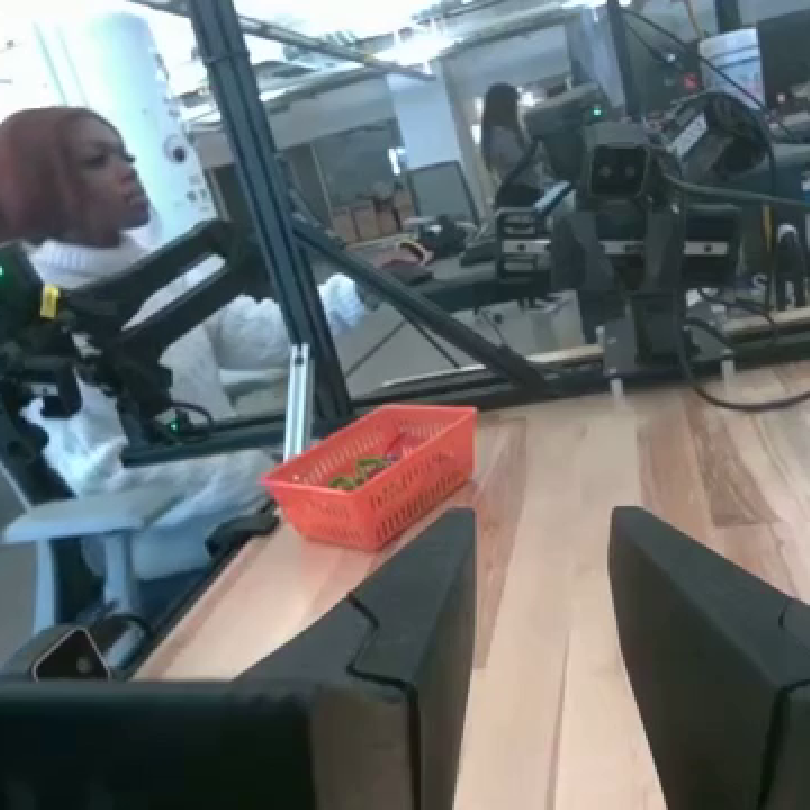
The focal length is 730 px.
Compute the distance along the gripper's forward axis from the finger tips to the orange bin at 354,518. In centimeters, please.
The forward distance from the fingertips along the gripper's pointing direction to the orange bin at 354,518 is 36.3 cm.
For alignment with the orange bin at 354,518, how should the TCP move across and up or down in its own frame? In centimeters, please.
To center the orange bin at 354,518 on the tool axis, the gripper moves 9.7 cm to the left and 19.8 cm down.
